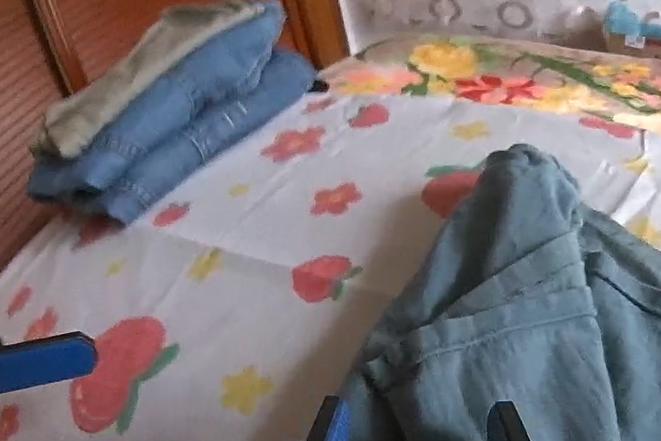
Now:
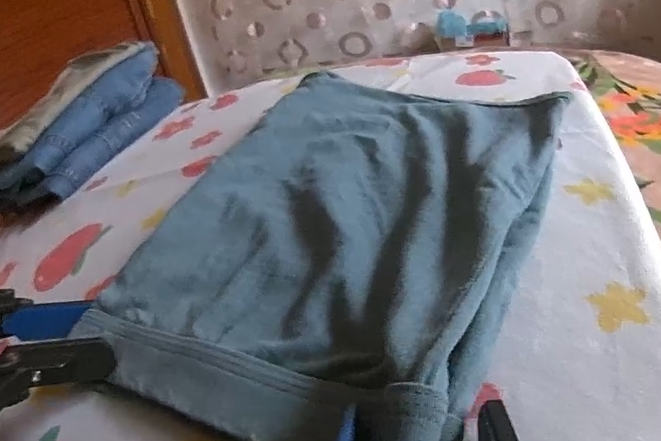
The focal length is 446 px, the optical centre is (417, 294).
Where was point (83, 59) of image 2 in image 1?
[182, 13]
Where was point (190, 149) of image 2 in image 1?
[310, 215]
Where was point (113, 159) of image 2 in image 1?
[204, 169]
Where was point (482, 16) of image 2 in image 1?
[655, 17]
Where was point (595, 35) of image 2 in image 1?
out of view
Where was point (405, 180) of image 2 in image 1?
out of view
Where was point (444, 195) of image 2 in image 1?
out of view
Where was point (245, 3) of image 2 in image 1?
out of view
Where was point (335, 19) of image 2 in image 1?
out of view
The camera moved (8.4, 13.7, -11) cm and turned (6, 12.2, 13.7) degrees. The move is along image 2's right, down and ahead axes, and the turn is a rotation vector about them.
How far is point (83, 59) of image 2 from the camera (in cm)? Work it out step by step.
Same point in image 1: (182, 13)
Lens distortion: too large to triangulate
Estimated depth ≈ 41.7 cm
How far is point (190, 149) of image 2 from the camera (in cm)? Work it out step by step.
Same point in image 1: (310, 215)
Lens distortion: too large to triangulate
Estimated depth ≈ 36.4 cm
